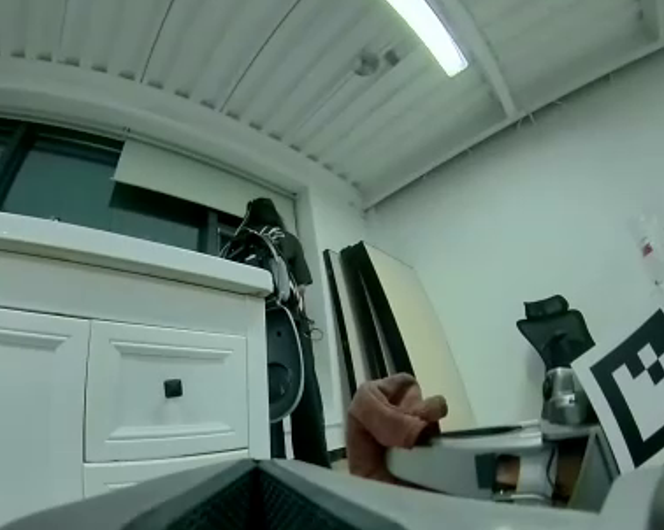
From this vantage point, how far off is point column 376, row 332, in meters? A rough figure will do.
2.0

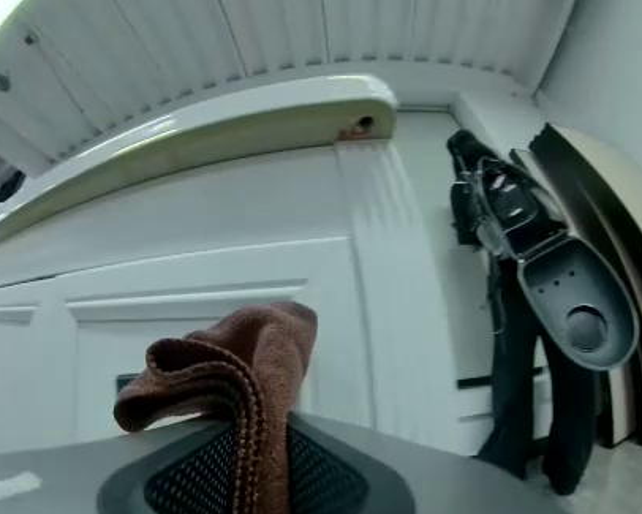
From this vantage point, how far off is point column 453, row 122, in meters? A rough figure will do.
1.9

